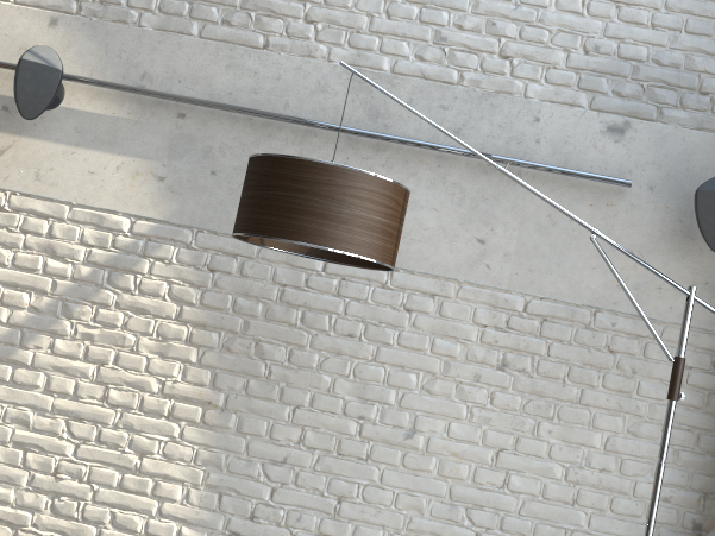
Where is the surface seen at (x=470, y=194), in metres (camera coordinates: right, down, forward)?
(0.46, -0.30, 4.24)

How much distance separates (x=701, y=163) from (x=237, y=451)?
218cm

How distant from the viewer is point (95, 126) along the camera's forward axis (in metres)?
4.40

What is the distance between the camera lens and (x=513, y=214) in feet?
13.8

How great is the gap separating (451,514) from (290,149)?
1595 millimetres

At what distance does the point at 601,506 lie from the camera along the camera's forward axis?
408 centimetres

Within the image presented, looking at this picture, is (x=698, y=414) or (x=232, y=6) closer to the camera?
(x=698, y=414)

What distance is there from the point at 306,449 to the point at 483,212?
1184mm

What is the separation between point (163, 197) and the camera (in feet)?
14.3

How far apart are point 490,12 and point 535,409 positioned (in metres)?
1.62

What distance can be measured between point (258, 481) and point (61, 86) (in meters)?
1.83

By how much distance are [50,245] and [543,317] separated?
2033 mm

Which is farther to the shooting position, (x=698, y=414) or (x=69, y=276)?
(x=69, y=276)

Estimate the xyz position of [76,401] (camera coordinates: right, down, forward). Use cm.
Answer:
(-114, 54, 431)

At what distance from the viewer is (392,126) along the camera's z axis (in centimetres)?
429

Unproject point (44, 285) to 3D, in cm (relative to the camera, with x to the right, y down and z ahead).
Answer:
(-128, 7, 435)

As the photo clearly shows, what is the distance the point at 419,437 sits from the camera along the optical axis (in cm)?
417

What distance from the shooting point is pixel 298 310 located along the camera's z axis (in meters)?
4.26

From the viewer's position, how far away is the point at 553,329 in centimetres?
415

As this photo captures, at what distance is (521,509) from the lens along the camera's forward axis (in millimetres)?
4108
